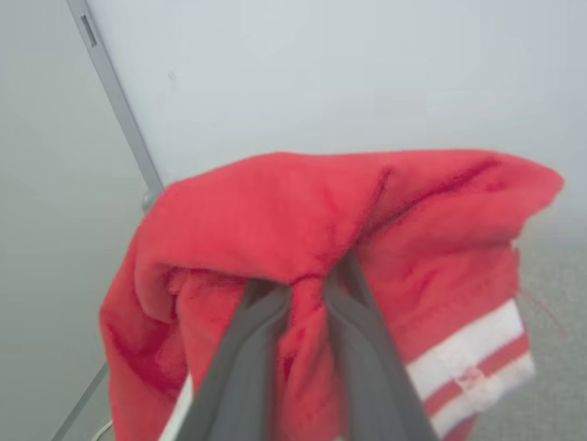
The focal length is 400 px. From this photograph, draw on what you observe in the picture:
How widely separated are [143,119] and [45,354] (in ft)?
1.22

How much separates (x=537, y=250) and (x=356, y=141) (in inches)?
10.14

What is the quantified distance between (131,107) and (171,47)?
147mm

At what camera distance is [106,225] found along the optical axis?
62.7cm

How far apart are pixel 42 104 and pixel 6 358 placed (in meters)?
0.32

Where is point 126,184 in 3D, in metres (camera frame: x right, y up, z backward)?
(-0.265, 0.058, -0.651)

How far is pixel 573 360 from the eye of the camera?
25.4cm

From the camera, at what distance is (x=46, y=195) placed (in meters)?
0.53

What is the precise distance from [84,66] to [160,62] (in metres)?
0.10

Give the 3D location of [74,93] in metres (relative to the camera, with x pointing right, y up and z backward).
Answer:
(-0.291, 0.169, -0.540)

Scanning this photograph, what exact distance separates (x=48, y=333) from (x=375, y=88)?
541 mm

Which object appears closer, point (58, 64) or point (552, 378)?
point (552, 378)

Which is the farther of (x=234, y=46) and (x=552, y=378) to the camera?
(x=234, y=46)

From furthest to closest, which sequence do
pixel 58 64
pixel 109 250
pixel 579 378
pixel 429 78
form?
pixel 109 250 > pixel 58 64 > pixel 429 78 > pixel 579 378

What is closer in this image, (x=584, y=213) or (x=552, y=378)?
(x=552, y=378)

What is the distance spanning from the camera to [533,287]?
310 mm

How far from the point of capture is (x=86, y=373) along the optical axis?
0.63 metres

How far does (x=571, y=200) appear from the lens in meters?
0.45

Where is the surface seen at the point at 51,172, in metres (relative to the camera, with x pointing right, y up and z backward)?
(-0.313, 0.063, -0.529)

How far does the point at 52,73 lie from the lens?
50.7cm

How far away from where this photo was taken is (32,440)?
1.839 ft

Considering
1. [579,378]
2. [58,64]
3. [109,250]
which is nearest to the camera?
[579,378]

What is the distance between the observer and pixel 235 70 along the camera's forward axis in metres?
0.53
